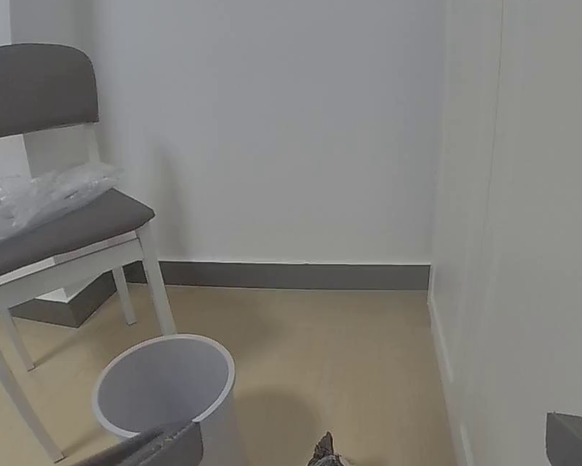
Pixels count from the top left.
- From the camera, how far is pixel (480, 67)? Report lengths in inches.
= 17.4
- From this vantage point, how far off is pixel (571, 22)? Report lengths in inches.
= 8.2
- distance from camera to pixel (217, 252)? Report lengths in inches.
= 49.4
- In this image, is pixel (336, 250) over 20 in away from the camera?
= yes
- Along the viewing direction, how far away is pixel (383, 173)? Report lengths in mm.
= 1039
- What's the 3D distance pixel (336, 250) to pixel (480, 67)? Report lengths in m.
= 0.782
